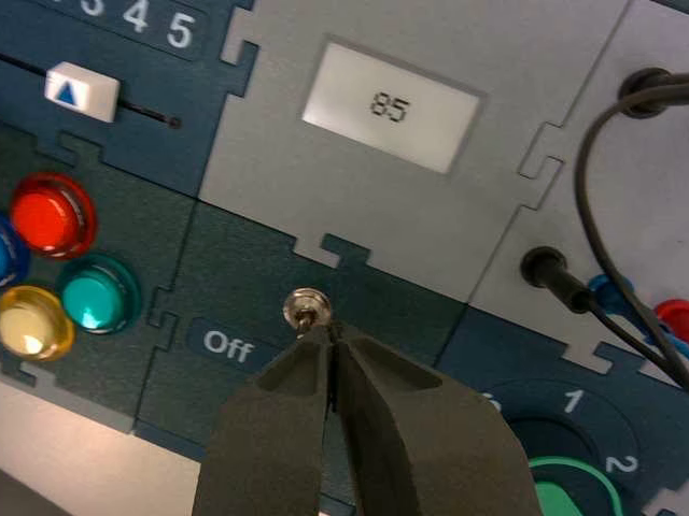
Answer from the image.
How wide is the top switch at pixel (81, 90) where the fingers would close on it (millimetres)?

About 14 millimetres.

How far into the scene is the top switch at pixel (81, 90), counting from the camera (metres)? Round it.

About 0.14 metres.

